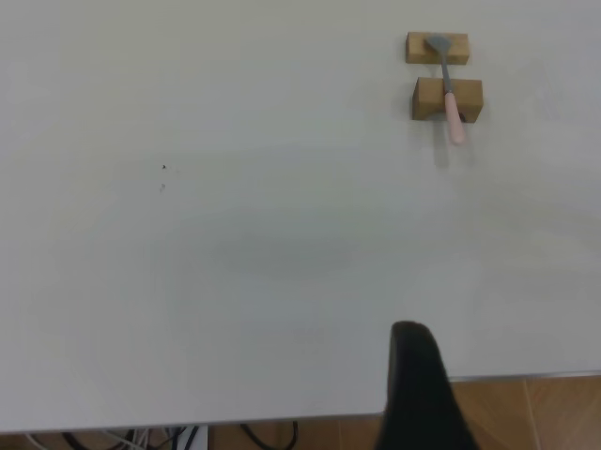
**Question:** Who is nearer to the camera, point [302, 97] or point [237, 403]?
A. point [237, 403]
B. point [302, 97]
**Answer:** A

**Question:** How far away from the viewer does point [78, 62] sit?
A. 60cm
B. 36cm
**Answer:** A

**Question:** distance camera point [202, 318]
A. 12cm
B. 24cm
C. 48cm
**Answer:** C

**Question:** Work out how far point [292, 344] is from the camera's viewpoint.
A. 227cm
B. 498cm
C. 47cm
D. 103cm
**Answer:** C

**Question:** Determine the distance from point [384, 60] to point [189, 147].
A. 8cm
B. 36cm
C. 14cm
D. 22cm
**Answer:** D

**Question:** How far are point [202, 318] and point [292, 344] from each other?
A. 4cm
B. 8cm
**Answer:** B

